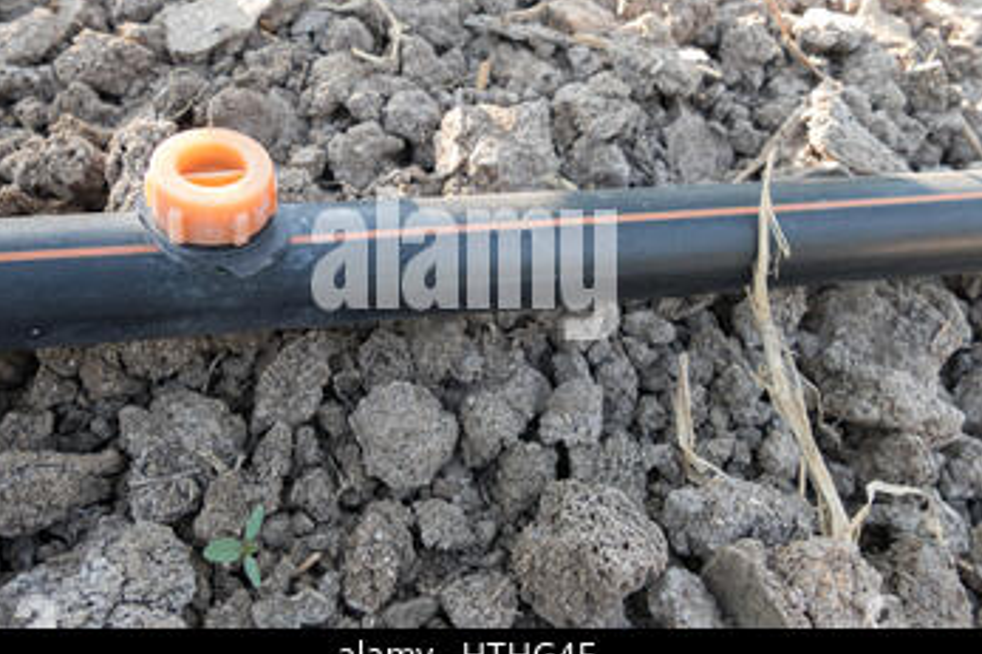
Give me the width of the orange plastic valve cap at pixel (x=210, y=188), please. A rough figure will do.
1 inch
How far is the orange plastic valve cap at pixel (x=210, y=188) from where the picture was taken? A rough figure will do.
12 inches
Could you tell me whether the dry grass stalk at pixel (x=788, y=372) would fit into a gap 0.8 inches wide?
yes
